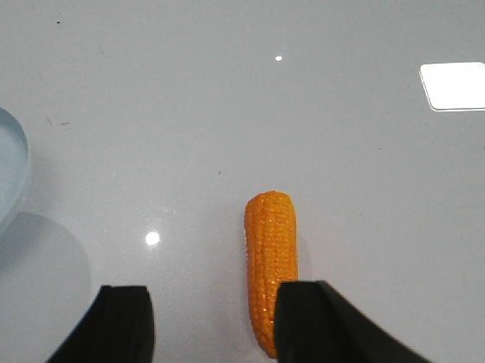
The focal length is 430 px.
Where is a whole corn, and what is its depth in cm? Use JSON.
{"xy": [271, 244], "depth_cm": 33.6}
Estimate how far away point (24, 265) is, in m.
0.400
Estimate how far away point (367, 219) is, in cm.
38.9
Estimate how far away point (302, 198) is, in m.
0.410
